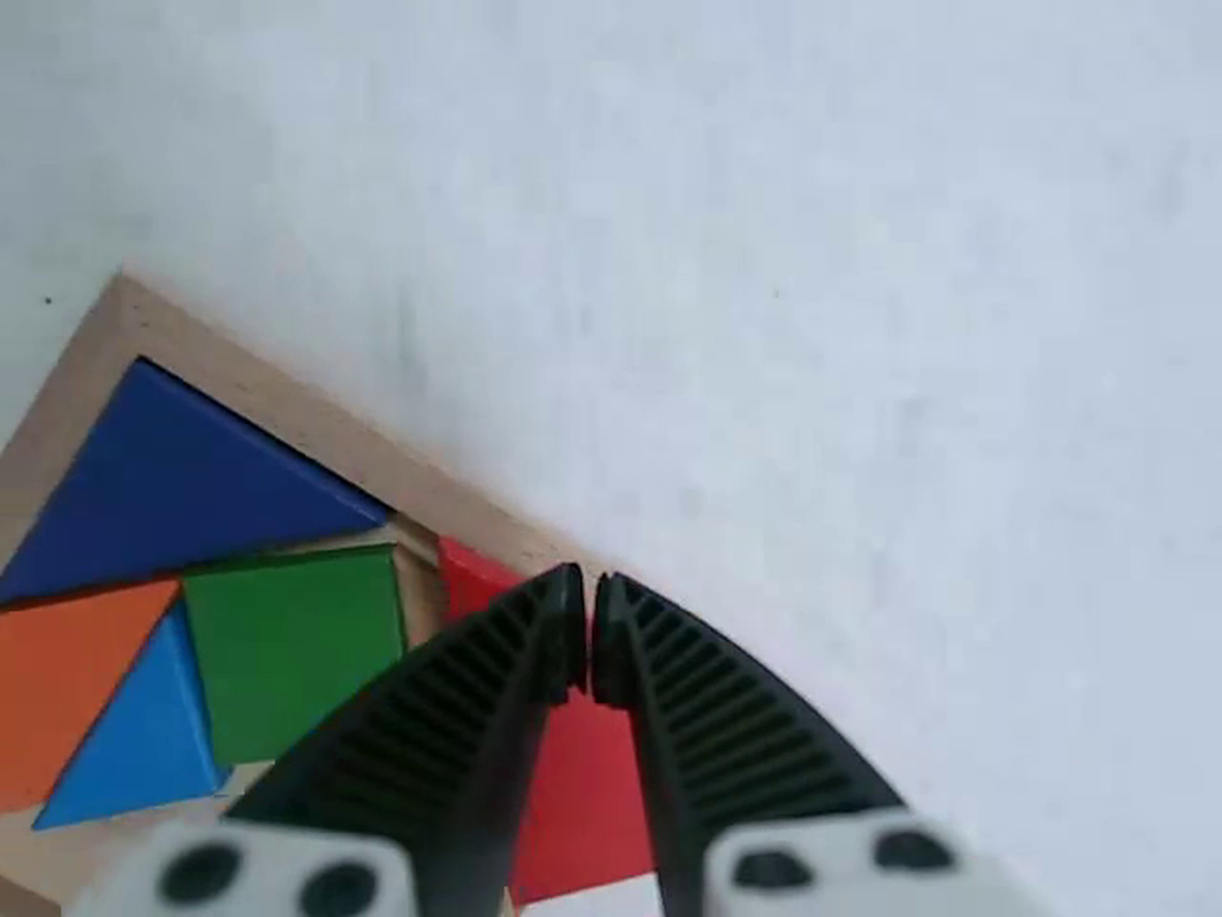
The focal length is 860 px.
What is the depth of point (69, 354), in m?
0.14
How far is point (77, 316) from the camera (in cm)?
14.8
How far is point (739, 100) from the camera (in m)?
0.15
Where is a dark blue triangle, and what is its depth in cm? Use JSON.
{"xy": [172, 476], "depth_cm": 14.8}
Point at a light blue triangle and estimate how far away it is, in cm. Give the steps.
Position in the image: (140, 747)
Edges: (103, 712), (219, 786)
Span in the image = sqrt((219 - 103)^2 + (786 - 712)^2) = 138 px
Physical span: about 2.5 cm
Depth = focal length * physical span / span in the image = 860 * 2.5 / 138 = 15.6 cm
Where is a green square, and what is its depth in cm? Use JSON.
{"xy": [298, 639], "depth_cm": 15.3}
